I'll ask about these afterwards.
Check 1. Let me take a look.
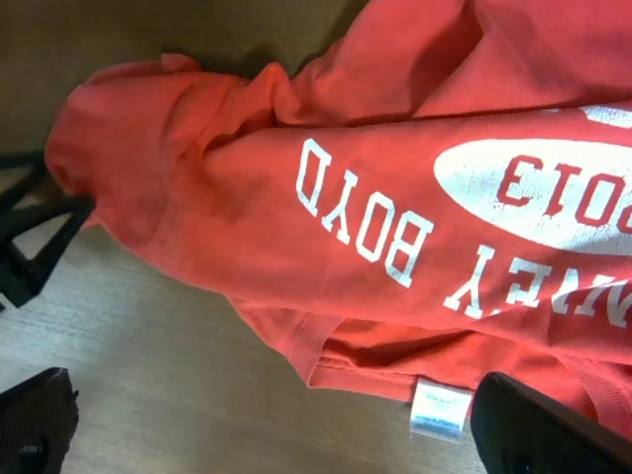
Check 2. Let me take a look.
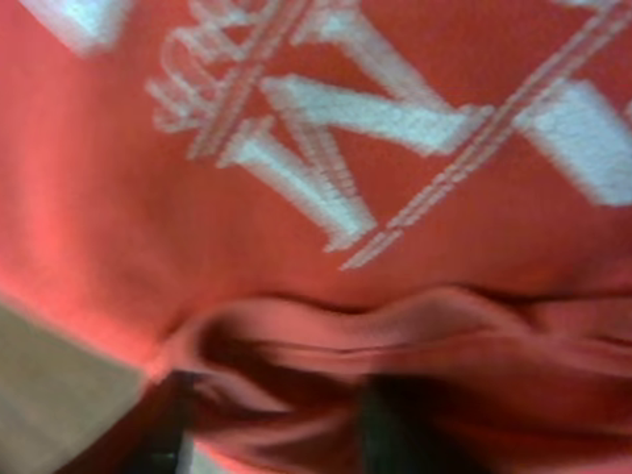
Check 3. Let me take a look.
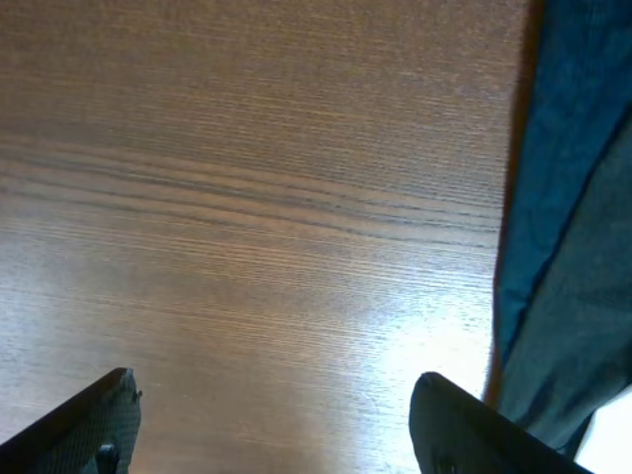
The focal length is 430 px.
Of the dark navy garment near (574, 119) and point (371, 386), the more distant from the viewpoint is point (371, 386).
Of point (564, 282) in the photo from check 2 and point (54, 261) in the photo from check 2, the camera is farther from point (54, 261) in the photo from check 2.
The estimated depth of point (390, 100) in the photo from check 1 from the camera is 0.270 m.
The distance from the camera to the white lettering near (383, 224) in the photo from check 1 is 0.268 m.
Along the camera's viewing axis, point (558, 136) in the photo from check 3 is 0.245 m out.
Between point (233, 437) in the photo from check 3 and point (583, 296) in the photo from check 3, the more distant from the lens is point (233, 437) in the photo from check 3.
